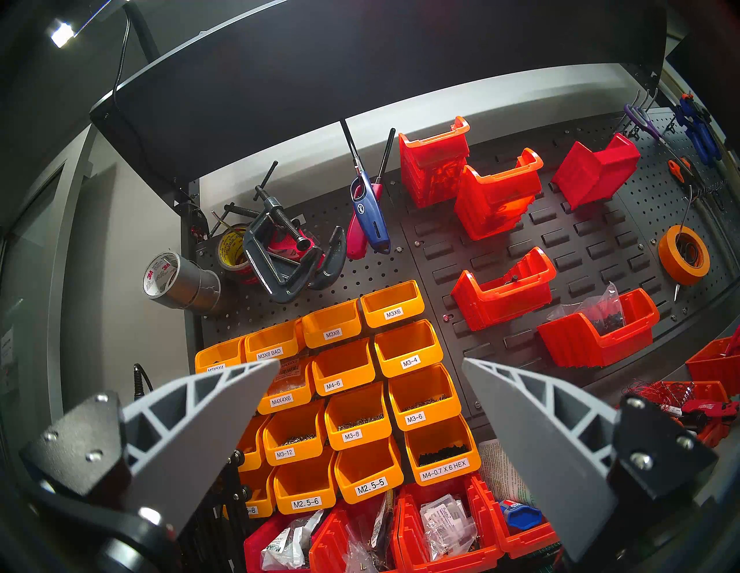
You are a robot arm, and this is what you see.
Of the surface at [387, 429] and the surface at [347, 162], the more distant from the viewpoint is the surface at [347, 162].
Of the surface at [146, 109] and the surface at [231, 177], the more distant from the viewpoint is the surface at [231, 177].
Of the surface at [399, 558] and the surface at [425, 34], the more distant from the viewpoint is the surface at [425, 34].
